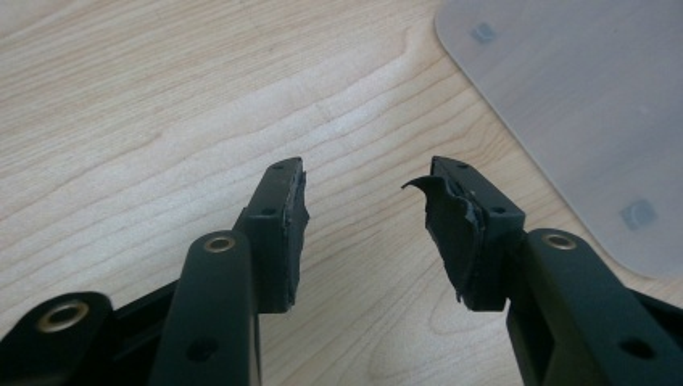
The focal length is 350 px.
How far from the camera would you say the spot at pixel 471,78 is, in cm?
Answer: 17.6 cm
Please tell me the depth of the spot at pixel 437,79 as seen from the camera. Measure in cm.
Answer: 17.7 cm
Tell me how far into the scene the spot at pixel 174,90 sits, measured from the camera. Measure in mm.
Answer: 160 mm
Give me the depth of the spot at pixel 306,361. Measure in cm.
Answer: 13.1 cm
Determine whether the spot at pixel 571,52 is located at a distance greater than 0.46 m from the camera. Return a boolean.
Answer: false
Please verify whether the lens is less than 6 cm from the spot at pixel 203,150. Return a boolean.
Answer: false
